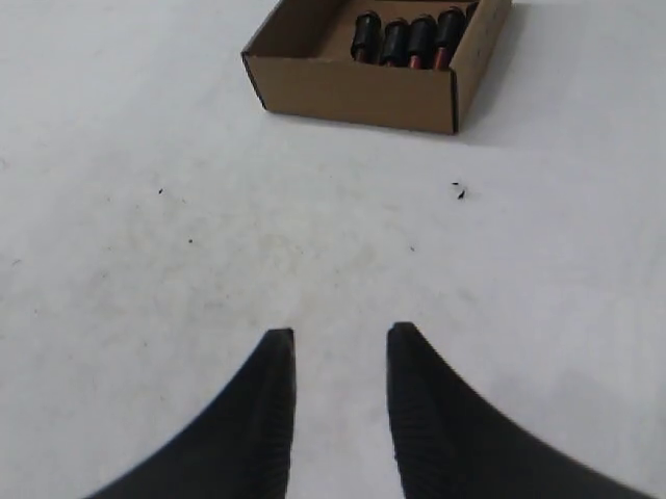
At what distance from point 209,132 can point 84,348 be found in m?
0.17

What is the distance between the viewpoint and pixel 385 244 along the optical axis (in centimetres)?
28.5

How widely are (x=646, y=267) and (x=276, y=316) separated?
0.18 meters

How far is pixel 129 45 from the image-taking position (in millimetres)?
482

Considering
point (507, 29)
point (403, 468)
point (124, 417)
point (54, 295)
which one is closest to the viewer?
point (403, 468)

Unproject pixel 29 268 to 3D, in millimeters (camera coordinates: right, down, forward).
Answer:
(-197, 26, 331)

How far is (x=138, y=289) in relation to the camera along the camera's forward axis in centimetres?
30.3

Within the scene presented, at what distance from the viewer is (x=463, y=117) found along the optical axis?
330mm

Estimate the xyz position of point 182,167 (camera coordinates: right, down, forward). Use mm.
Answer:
(-108, -42, 359)

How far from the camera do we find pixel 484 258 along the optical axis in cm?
26.7

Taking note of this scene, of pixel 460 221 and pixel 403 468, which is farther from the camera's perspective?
pixel 460 221

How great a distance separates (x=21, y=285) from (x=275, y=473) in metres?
0.31

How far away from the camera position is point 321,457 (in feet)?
0.74

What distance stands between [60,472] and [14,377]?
0.07 metres

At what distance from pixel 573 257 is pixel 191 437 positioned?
0.757ft

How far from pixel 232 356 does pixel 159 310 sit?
5.7 cm

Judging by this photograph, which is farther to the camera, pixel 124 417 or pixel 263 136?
pixel 263 136

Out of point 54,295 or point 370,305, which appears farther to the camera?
point 54,295

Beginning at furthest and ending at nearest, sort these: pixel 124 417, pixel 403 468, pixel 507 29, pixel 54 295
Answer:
pixel 507 29, pixel 54 295, pixel 124 417, pixel 403 468

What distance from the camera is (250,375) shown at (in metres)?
0.10

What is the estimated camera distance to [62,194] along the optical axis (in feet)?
1.21

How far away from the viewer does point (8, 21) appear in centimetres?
56.7

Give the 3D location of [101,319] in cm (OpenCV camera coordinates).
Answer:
(-13.5, 5.3, 29.6)
